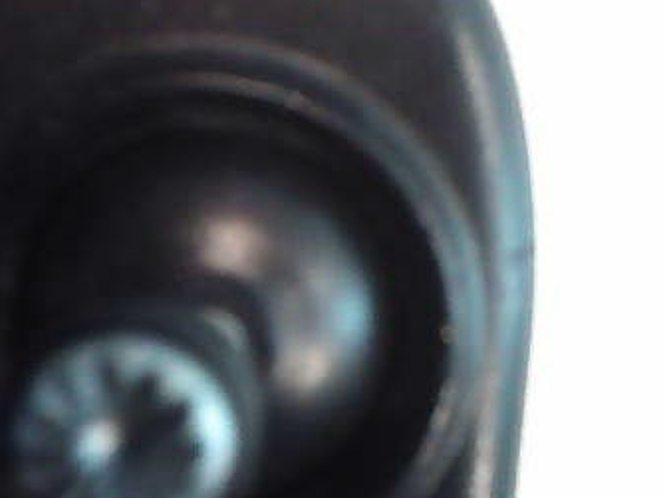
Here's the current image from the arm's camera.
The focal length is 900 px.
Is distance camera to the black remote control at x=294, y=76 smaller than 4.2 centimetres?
No.

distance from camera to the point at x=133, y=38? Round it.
0.07 metres.

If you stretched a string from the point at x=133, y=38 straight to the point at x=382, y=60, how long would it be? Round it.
0.02 metres.

